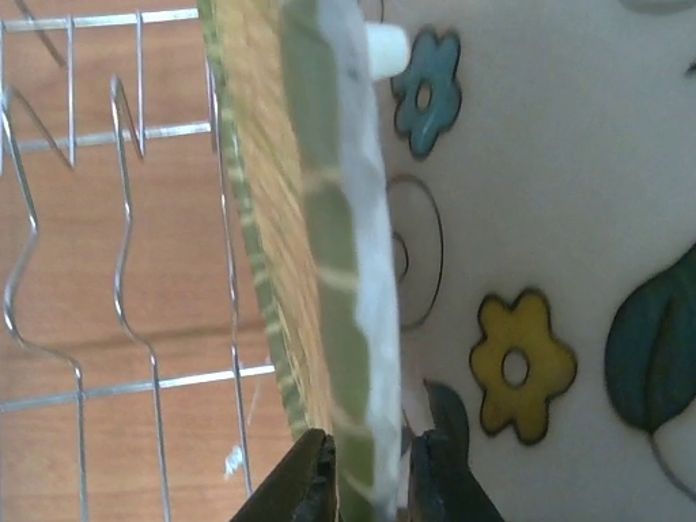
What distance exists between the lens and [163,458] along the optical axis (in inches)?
8.87

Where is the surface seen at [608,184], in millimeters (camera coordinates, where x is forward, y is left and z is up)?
(94, -47, 14)

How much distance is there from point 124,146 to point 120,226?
0.134ft

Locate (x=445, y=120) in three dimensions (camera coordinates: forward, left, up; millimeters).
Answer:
(140, -26, 37)

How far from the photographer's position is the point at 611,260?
0.306 feet

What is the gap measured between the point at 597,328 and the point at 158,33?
0.265 meters

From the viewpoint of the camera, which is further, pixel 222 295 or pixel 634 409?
pixel 222 295

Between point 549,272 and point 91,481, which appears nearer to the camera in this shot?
point 549,272

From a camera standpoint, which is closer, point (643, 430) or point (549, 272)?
point (643, 430)

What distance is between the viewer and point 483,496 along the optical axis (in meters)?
0.068

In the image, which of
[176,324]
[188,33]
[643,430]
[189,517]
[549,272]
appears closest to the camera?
[643,430]

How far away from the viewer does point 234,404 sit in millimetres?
231

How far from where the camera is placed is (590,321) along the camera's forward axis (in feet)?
0.319

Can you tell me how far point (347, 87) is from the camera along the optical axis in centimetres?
6.7

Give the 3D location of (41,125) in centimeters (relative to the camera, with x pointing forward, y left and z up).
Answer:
(26.3, 14.8, 6.5)

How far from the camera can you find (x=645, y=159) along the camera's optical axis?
0.285 ft

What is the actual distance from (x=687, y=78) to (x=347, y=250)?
0.060 m

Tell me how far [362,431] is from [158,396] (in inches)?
7.09

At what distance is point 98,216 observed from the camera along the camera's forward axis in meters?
0.253

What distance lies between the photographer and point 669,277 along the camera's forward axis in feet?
0.273

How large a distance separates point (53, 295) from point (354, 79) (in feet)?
0.733

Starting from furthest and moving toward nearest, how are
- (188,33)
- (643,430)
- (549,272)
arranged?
(188,33), (549,272), (643,430)

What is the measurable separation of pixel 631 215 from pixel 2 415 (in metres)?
0.252
